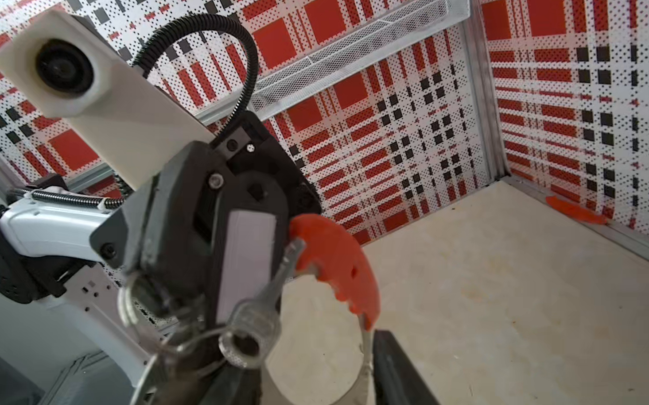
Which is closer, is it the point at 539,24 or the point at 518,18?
the point at 539,24

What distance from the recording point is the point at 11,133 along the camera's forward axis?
0.59m

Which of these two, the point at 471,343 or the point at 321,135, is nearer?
the point at 471,343

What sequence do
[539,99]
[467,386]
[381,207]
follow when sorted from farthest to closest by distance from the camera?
[381,207] > [539,99] > [467,386]

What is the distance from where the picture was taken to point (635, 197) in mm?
514

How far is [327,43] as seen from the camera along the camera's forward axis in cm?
62.3

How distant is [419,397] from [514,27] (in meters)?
0.70

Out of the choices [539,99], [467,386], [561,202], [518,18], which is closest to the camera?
[467,386]

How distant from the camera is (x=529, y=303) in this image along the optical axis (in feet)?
1.59

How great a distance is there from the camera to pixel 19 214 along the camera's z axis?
0.31 meters

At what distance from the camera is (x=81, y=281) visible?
36.6 centimetres

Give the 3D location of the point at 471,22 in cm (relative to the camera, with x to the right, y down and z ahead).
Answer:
(31.4, -36.3, 63.1)

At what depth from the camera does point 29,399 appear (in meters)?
0.99

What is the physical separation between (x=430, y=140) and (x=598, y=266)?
0.39 metres

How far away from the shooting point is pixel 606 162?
530 millimetres

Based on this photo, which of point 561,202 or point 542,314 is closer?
point 542,314

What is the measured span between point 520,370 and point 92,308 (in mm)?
570

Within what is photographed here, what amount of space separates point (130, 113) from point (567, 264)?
0.64m

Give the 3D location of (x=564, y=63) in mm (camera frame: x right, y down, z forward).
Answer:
(407, -223, 509)

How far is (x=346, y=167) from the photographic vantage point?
29.28 inches

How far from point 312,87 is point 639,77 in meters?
0.49

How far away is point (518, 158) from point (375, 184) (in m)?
0.35

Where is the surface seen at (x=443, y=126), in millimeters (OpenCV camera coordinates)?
(294, -178, 743)
